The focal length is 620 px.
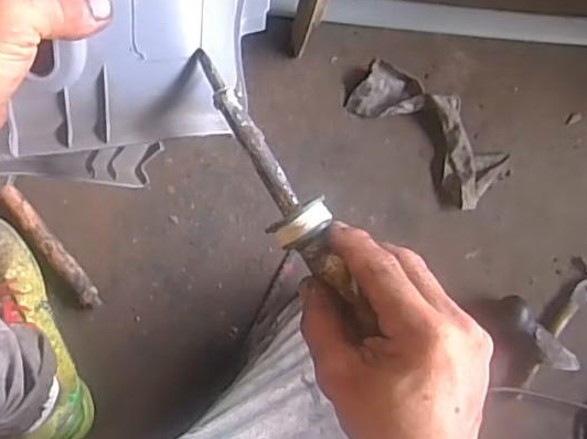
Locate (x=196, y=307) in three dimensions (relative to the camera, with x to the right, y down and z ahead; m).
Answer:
(-0.117, 0.107, 0.745)

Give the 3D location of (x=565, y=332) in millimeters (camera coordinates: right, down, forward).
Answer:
(347, 145, 816)

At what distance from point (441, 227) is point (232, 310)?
0.949ft

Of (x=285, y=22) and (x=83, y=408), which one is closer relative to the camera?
(x=83, y=408)

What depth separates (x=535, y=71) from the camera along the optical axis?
851 mm

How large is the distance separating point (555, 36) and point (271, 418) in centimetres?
64.5

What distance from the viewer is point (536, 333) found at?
0.78 m

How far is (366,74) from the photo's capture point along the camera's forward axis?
2.625ft

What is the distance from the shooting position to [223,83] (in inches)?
12.77

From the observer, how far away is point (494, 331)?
799 millimetres

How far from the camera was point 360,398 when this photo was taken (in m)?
0.29

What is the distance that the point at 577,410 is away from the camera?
817 mm

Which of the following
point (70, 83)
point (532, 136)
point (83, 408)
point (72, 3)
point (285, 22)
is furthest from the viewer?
point (532, 136)

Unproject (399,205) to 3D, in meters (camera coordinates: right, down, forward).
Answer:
(0.135, -0.017, 0.804)

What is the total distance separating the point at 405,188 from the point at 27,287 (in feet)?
1.55

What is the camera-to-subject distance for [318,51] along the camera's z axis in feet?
2.63

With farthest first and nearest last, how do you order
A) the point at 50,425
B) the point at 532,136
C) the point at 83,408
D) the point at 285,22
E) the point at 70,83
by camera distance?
the point at 532,136 > the point at 285,22 > the point at 83,408 > the point at 50,425 > the point at 70,83

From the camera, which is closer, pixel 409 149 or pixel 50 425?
pixel 50 425

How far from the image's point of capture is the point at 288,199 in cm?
33.0

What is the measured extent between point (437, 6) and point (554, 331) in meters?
0.45

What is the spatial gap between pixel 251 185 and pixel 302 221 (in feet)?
1.49

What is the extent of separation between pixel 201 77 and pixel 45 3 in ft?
0.33
